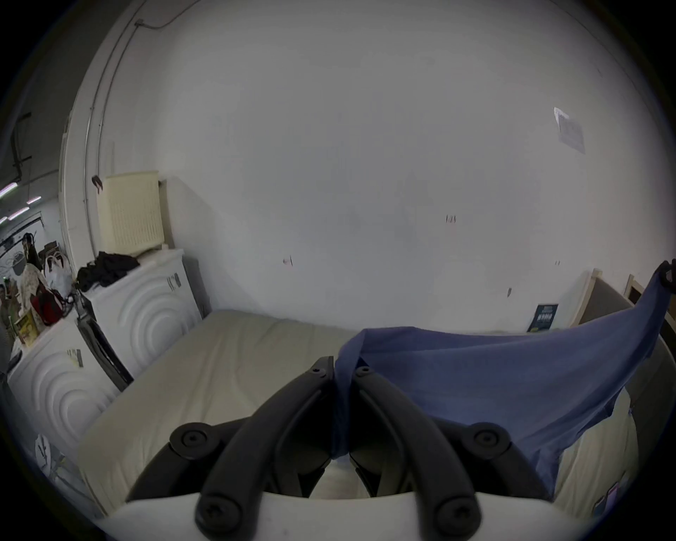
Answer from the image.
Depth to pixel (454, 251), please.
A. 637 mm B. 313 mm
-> A
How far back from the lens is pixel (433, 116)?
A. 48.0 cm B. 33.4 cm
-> A
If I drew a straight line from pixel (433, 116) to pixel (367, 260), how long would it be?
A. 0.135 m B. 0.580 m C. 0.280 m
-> B
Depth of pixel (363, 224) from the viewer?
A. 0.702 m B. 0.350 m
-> A
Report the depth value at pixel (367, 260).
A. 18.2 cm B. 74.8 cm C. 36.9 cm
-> B
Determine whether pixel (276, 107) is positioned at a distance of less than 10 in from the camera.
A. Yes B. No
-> B
